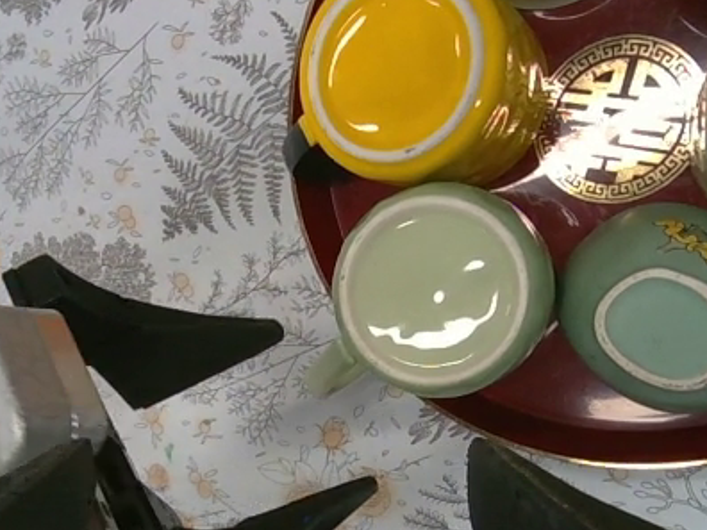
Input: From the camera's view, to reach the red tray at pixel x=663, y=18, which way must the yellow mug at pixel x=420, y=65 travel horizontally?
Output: right
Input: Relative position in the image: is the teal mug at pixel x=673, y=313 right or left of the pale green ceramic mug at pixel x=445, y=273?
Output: right
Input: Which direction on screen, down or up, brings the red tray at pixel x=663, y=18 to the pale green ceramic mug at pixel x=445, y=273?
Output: down
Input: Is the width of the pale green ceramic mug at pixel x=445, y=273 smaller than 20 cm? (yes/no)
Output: yes
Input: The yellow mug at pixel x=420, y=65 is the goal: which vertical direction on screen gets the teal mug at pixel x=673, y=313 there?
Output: up
